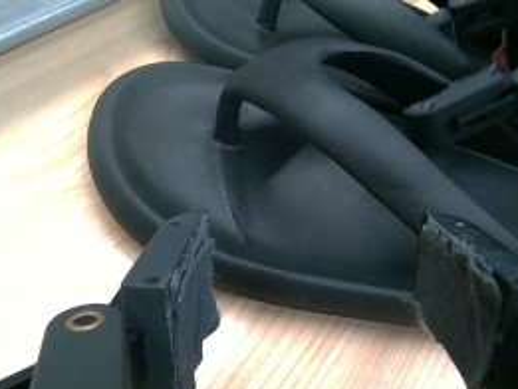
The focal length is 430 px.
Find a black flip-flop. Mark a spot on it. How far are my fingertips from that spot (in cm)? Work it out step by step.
Where the fingertips would meet: pixel (310, 245), depth ≈ 11.2 cm
Black flip-flop: pixel (253, 143), depth ≈ 19.0 cm
Ahead = object depth - fingertip depth = 19.0 - 11.2 = 7.8 cm
Right of the fingertips ≈ -1.8 cm
Down from the fingertips ≈ -4.3 cm
Distance = √(ahead² + right² + down²) = √(7.8² + (-1.8)² + (-4.3)²) = 9.1 cm
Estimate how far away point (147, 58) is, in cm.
22.7
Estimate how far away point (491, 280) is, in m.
0.077
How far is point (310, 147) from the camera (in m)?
0.194
